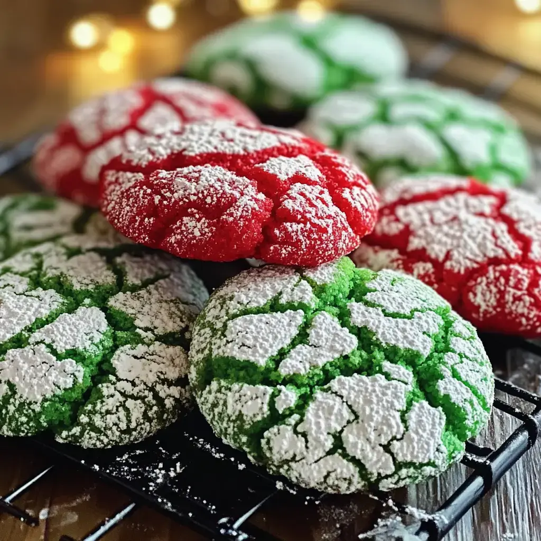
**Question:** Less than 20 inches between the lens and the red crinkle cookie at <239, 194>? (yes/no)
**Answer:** Yes

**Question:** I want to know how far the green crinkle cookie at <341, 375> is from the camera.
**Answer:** 10 inches

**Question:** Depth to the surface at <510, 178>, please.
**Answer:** 14 inches

